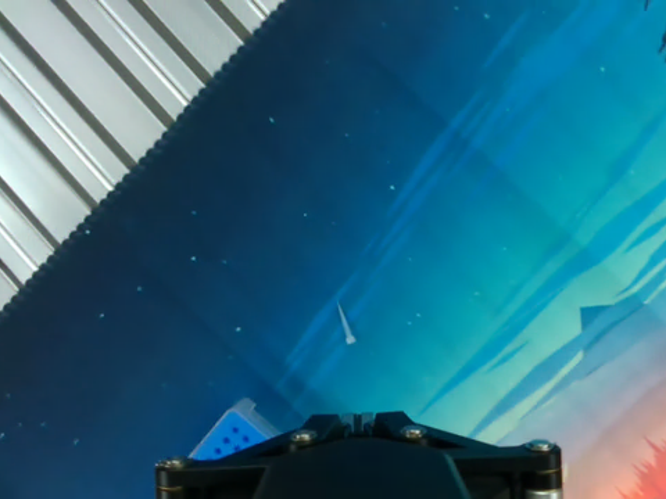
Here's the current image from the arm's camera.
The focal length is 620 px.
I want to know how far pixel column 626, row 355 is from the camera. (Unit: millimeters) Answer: approx. 418 millimeters
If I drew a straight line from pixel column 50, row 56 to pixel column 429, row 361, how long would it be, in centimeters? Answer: approx. 34.5 centimeters
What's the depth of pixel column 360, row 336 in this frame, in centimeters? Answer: approx. 43.9 centimeters
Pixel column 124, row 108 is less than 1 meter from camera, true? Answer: yes
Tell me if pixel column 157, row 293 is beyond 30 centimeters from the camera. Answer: yes
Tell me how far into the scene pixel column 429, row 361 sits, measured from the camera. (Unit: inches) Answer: approx. 17.1 inches
